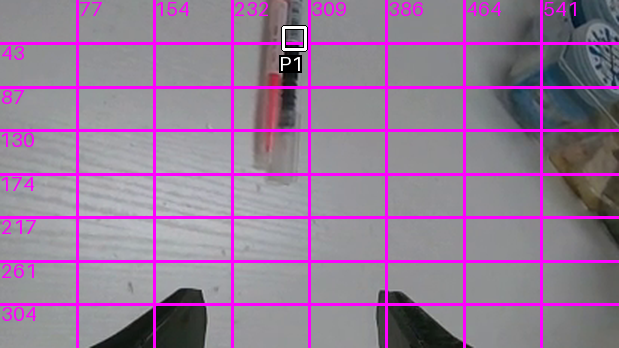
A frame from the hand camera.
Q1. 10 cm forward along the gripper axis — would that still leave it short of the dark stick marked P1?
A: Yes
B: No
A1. A: Yes

